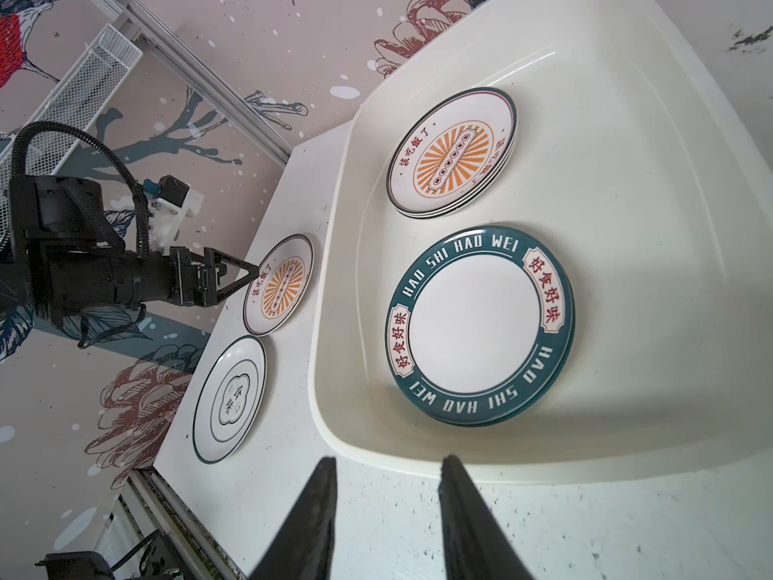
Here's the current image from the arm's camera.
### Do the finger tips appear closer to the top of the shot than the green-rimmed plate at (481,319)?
no

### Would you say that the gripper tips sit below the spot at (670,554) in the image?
no

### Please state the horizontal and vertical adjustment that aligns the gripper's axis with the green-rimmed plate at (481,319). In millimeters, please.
92 mm right and 80 mm down

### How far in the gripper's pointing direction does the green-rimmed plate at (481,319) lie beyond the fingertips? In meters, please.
~0.201 m

